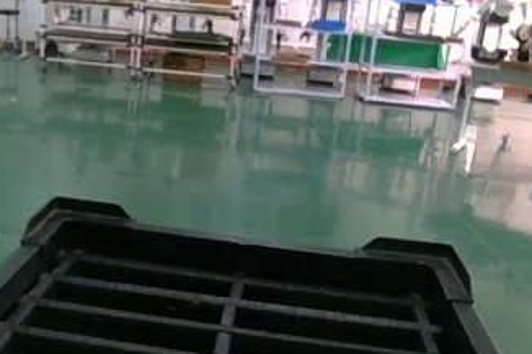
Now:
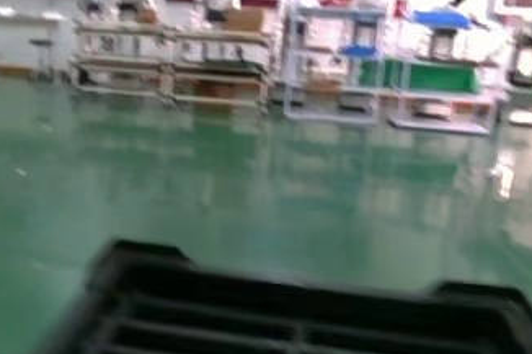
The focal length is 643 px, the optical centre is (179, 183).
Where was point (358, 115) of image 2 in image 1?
[326, 89]
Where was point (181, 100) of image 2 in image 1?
[150, 72]
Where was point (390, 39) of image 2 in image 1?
[359, 14]
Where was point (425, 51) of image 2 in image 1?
[393, 26]
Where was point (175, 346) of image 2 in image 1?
[112, 301]
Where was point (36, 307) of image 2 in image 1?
out of view
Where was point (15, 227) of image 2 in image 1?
out of view
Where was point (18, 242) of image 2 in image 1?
out of view
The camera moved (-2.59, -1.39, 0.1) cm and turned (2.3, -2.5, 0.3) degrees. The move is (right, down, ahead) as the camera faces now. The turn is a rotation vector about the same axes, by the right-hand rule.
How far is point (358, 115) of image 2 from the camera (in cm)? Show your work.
Same point in image 1: (326, 89)
Lens distortion: small
Without the rotation = (326, 89) rotated by (-2.3, 2.5, -0.3) degrees = (355, 113)
Disparity in x = 355 - 358 = -3 px, too small to triangulate
Estimated depth: about 603.0 cm
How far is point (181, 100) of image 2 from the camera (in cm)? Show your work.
Same point in image 1: (150, 72)
Lens distortion: small
Without the rotation = (150, 72) rotated by (-2.3, 2.5, -0.3) degrees = (178, 99)
Disparity in x = 178 - 181 = -3 px, too small to triangulate
Estimated depth: about 637.5 cm
